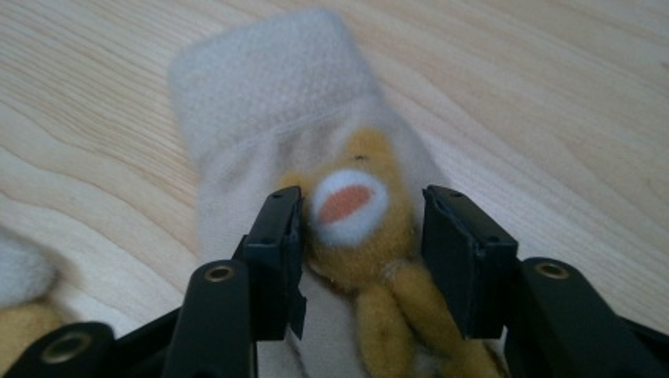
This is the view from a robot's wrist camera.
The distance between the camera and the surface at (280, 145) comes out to 11.1 centimeters.
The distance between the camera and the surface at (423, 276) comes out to 9.1 centimeters.
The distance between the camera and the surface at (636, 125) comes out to 13.8 centimeters.
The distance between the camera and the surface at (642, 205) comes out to 12.8 centimeters.
